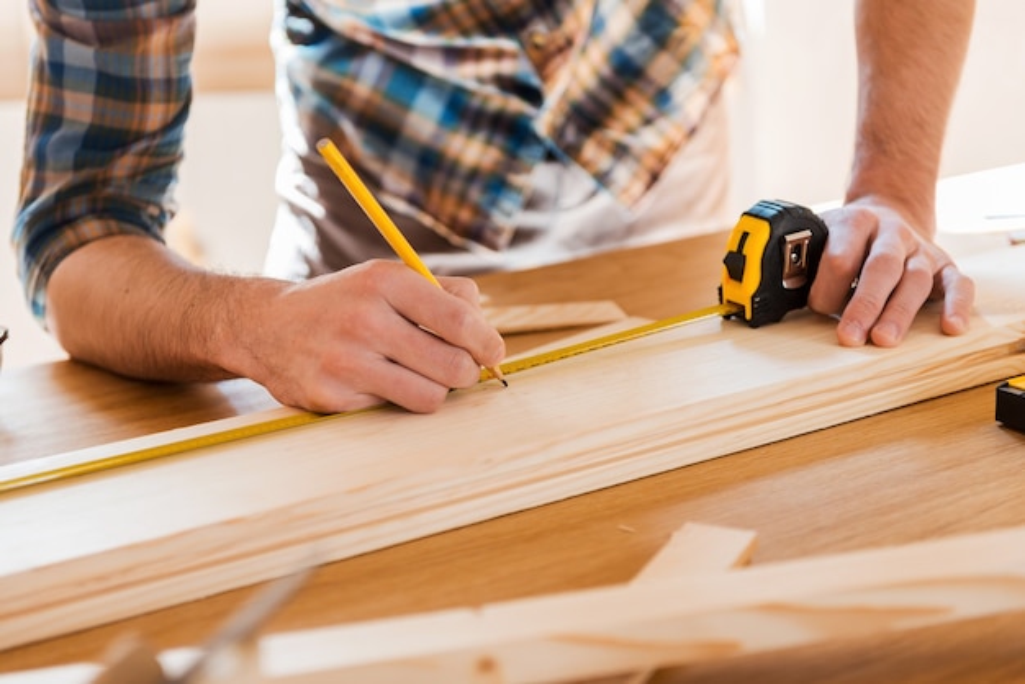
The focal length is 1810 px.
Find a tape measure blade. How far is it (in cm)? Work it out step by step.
Location: (619, 337)
Edges: (501, 369), (740, 306)
Size in the image = √((740 - 501)² + (369 - 306)²) = 247 px
Actual size ≈ 14.3 cm
Depth = focal length × actual size / size in the image = 1810 × 14.3 / 247 = 104.8 cm
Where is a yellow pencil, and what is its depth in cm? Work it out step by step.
Location: (379, 216)
Edges: (320, 141), (506, 383)
Size in the image = √((506 - 320)² + (383 - 141)²) = 305 px
Actual size ≈ 17.2 cm
Depth = focal length × actual size / size in the image = 1810 × 17.2 / 305 = 102.1 cm
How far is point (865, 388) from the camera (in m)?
1.005
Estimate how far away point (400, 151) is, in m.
1.395
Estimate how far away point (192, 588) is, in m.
0.878
